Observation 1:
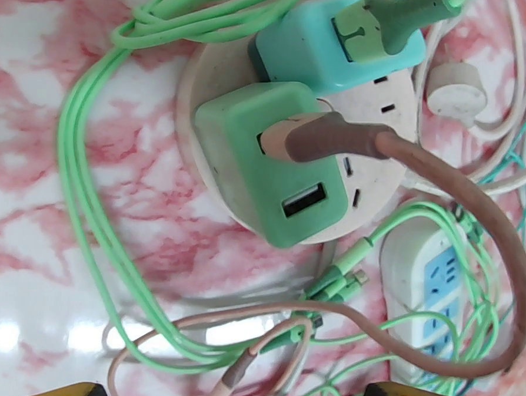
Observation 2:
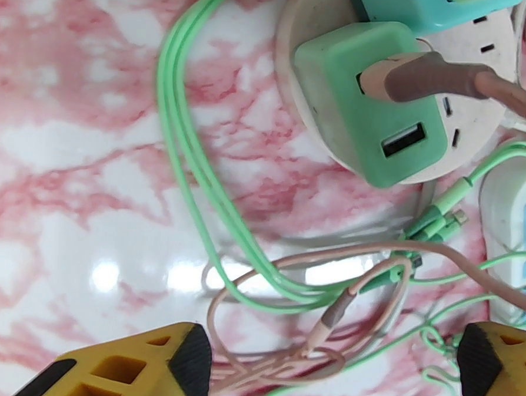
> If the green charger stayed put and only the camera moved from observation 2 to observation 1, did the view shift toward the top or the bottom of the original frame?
the top
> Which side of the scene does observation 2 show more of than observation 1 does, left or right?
left
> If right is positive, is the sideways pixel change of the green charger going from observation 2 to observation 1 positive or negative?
negative
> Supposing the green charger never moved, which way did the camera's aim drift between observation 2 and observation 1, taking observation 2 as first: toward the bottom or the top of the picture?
the top
